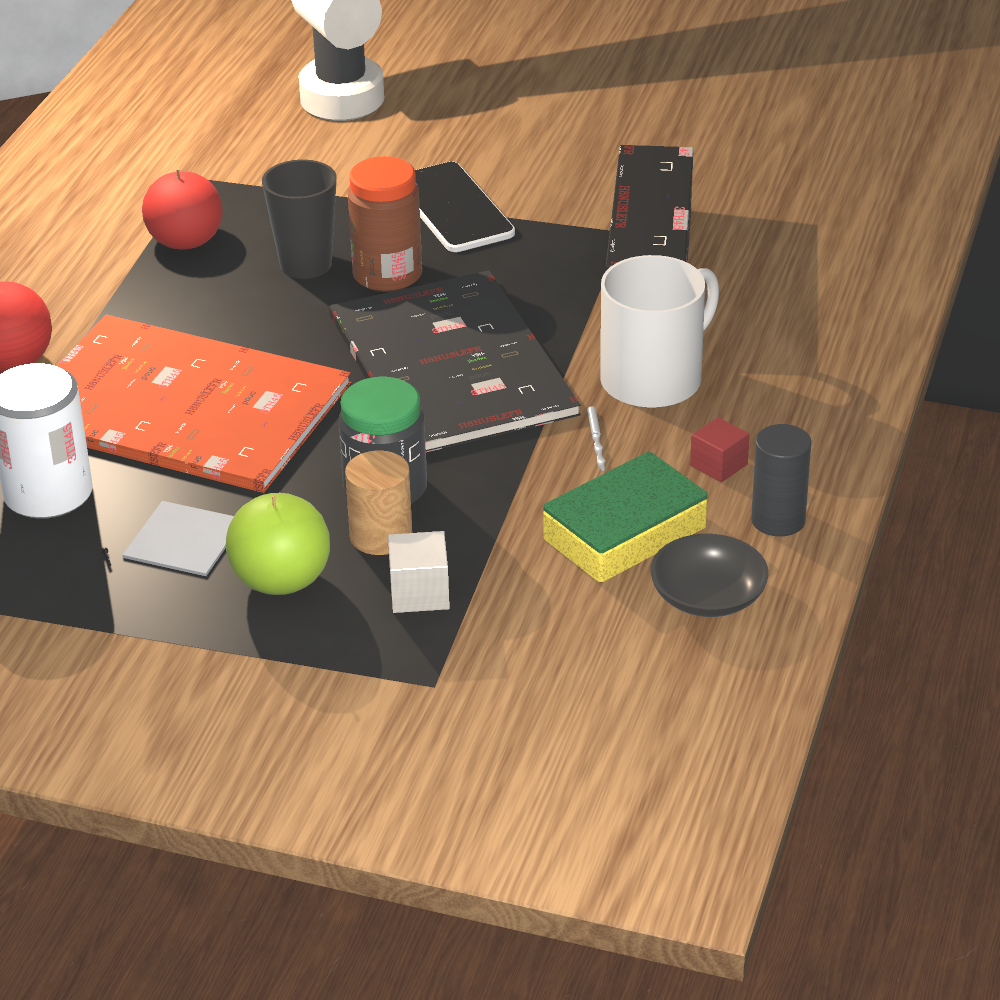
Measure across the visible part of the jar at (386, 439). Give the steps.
True span ≈ 6.8 cm
Opposite edges: (340, 442), (424, 438)
Span in the image = √((424 - 340)² + (442 - 438)²) = 84 px
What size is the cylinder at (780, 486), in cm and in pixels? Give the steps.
True span ≈ 9.1 cm
Opposite edges: (778, 535), (784, 424)
Span in the image = √((784 - 778)² + (535 - 424)²) = 111 px
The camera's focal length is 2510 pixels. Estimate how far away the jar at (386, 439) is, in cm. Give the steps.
Depth = focal length · true span / span in the image = 2510 · 6.8 / 84 = 203.2 cm
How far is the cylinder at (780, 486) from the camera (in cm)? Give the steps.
Depth = focal length · true span / span in the image = 2510 · 9.1 / 111 = 205.8 cm
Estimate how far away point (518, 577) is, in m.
2.00
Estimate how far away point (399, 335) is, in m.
2.25
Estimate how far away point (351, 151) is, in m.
2.52
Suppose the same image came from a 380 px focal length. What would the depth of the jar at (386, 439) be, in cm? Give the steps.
Depth = focal length · true span / span in the image = 380 · 6.8 / 84 = 30.8 cm
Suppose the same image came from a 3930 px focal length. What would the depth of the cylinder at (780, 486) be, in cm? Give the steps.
Depth = focal length · true span / span in the image = 3930 · 9.1 / 111 = 322.2 cm
